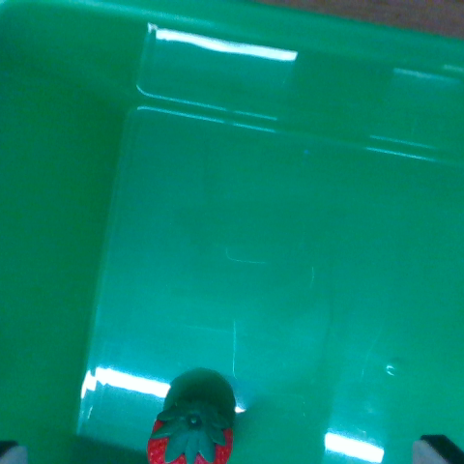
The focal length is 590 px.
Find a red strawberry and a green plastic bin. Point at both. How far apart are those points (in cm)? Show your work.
Red strawberry: pixel (190, 434), depth ≈ 26.1 cm
Green plastic bin: pixel (274, 198), depth ≈ 26.6 cm
Difference across the image ≈ 11.1 cm
Depth difference = 26.6 - 26.1 = 0.5 cm
Distance = √(difference across the image² + depth difference²) = √(11.1² + 0.5²) = 11.1 cm
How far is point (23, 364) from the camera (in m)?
0.24
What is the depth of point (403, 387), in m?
0.28
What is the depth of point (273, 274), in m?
0.27
